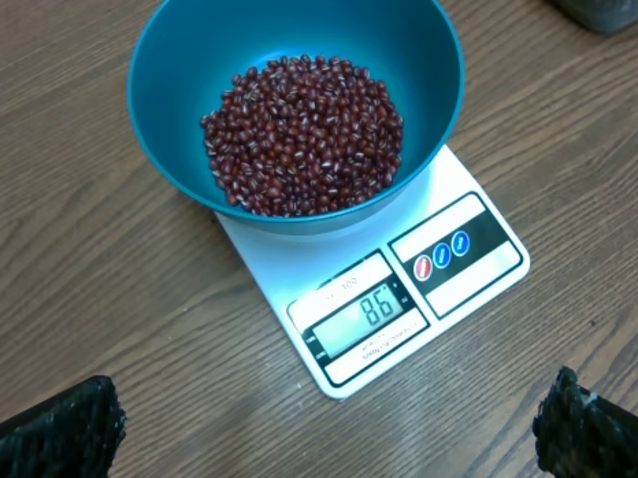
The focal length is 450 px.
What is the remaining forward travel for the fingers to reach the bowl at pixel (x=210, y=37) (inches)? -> 8.7 in.
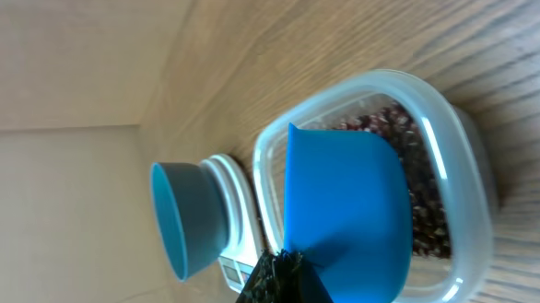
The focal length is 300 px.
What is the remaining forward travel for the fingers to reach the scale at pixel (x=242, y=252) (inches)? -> 10.0 in.
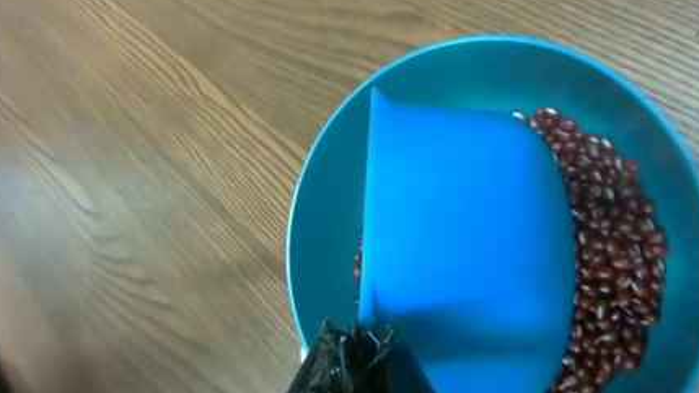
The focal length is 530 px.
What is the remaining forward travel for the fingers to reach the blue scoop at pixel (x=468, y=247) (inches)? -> 0.7 in.
